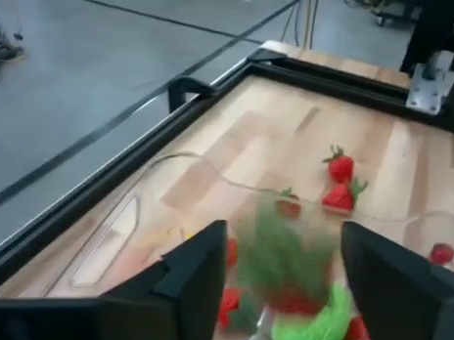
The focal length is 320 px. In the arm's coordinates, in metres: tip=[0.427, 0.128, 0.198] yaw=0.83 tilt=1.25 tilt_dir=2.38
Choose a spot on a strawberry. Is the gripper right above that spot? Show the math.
Strawberry: pixel (339, 162)
Spot straight below the gripper: below the picture
Offset right in the picture: about 0.101 m
Offset up in the picture: about 0.244 m
Picture right, in the arm's axes = (cos(yaw), sin(yaw)) = (cos(0.83), sin(0.83)) = (0.675, 0.738)
Picture up, in the arm's axes = (-sin(yaw), cos(yaw)) = (-0.738, 0.675)
Move = offset right * picture right + offset up * picture up = 0.101 * (0.675, 0.738) + 0.244 * (-0.738, 0.675) = (-0.112, 0.239) m
New position = tip + move = (0.427, 0.128) + (-0.112, 0.239) = (0.315, 0.367) m
Length of the move = sqrt((-0.112)^2 + 0.239^2) = 0.264 m
Lined up (within 0.02 m)? 0.264 >= 0.02, so no
